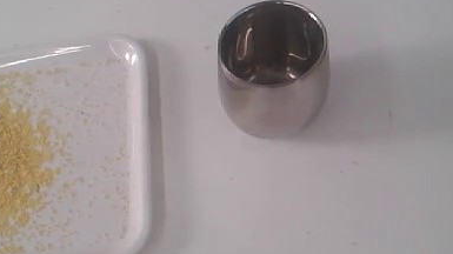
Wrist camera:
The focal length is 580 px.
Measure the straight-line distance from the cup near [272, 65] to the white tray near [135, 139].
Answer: 11.6 cm
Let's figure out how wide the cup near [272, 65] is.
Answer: 7.2 cm
